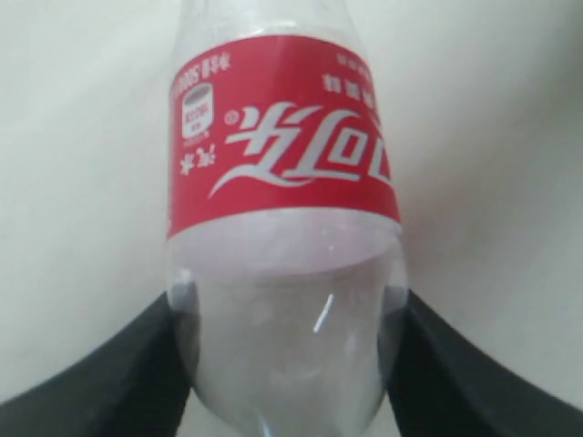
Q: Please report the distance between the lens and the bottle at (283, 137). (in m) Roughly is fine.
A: About 0.10 m.
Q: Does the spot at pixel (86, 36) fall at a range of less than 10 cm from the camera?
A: No.
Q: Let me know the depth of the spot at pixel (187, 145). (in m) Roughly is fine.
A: About 0.11 m.
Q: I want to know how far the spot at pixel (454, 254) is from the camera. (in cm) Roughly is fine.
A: About 16 cm.
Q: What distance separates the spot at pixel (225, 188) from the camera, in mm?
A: About 97 mm.
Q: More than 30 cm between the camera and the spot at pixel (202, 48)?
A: No.
